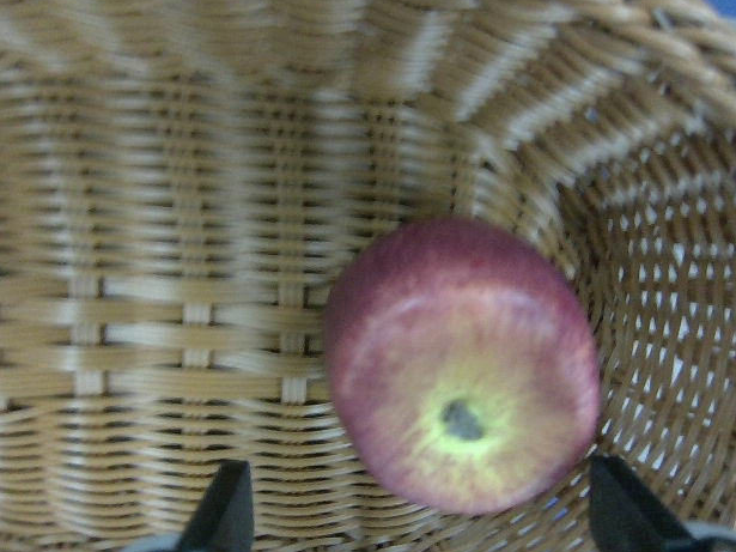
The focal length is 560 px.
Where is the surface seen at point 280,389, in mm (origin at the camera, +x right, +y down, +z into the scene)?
(-34, 44, 215)

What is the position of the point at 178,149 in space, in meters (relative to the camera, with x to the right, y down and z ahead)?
(-0.066, -0.044, 0.194)

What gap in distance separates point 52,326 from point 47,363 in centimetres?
1.4

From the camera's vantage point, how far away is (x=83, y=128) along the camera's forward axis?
19.2cm

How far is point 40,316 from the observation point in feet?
0.67

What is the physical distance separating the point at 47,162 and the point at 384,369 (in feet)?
0.45

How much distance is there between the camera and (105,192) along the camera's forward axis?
0.20m

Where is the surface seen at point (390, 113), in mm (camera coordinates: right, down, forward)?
(8, -58, 196)

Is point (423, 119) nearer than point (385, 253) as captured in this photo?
No

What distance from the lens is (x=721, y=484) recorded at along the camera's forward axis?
177 mm

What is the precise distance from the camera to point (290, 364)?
213 millimetres

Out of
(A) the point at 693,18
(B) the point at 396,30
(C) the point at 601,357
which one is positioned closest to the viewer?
(A) the point at 693,18

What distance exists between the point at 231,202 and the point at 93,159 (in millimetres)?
49

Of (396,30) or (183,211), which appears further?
(183,211)

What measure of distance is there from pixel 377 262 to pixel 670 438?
12.6cm

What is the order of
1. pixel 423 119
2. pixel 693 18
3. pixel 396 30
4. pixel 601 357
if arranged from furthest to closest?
pixel 601 357
pixel 423 119
pixel 396 30
pixel 693 18

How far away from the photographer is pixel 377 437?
0.530 feet

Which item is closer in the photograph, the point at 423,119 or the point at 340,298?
the point at 340,298

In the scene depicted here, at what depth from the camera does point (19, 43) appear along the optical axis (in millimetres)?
175

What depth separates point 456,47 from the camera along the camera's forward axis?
0.17 meters

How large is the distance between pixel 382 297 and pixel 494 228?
0.04 metres

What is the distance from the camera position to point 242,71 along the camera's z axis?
0.19 metres

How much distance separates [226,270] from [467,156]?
0.10 metres
